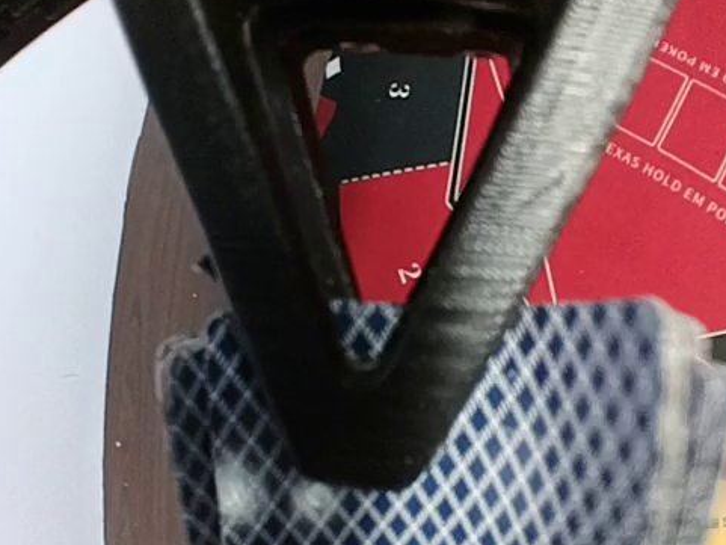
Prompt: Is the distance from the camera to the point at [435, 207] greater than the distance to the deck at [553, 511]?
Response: Yes

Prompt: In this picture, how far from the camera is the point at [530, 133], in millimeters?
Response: 47 millimeters

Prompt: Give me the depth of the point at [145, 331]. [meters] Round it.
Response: 0.44 meters

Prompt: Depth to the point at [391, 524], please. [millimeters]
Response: 63 millimeters

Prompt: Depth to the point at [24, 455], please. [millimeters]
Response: 422 millimeters

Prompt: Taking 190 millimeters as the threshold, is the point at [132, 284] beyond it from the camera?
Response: Yes

